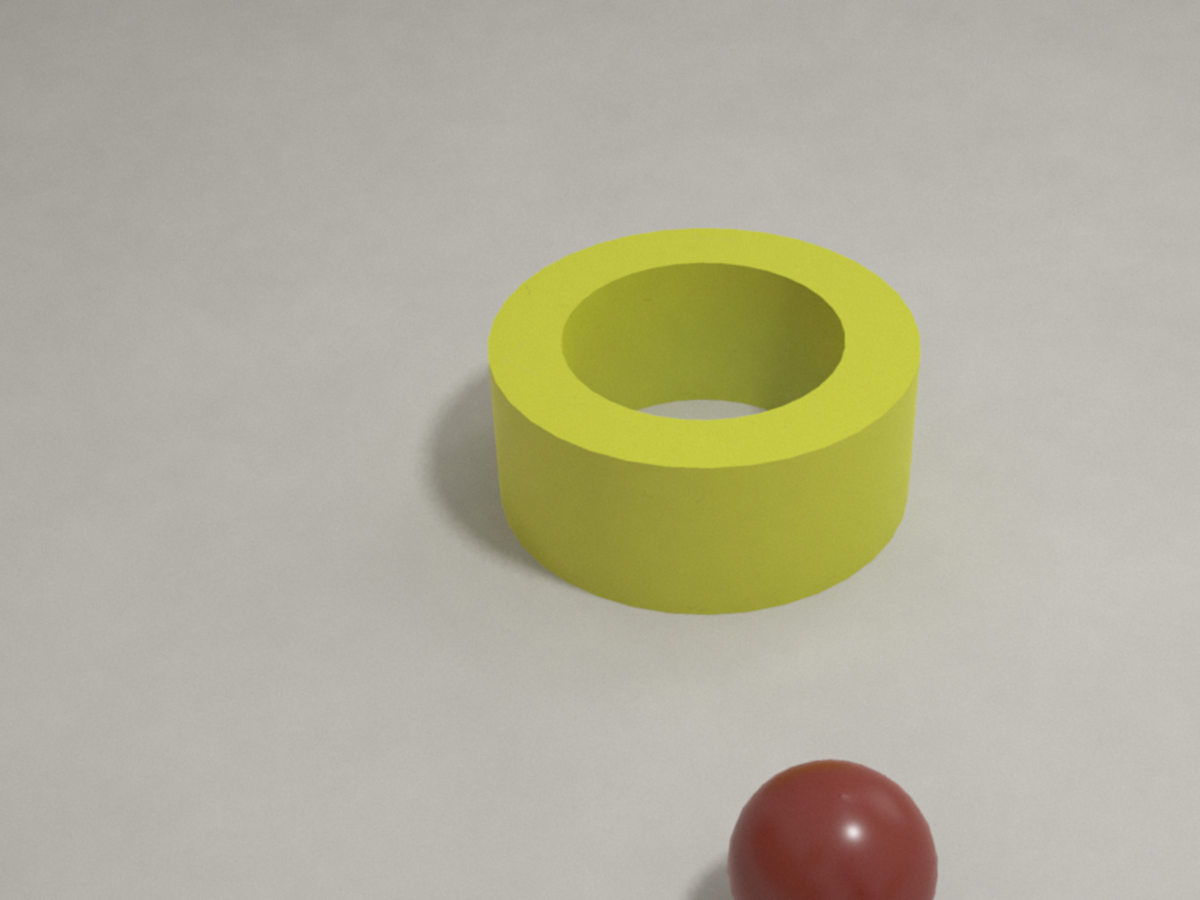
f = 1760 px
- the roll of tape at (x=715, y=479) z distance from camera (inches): 16.9
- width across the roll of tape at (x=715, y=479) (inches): 4.3
